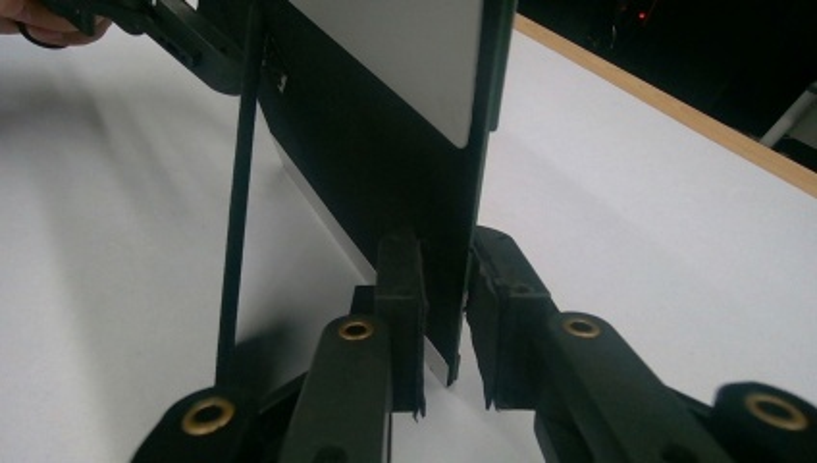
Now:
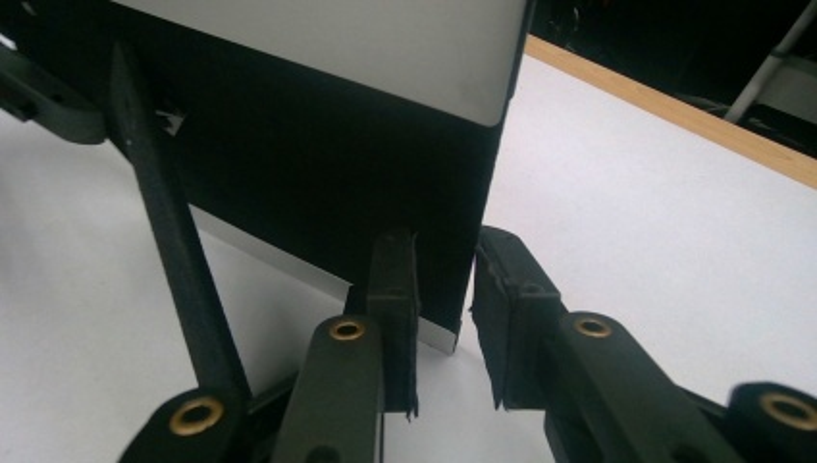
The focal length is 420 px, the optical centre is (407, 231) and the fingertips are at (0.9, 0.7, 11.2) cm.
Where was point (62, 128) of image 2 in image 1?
[213, 77]
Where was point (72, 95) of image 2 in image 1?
[234, 48]
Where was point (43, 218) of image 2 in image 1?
[176, 158]
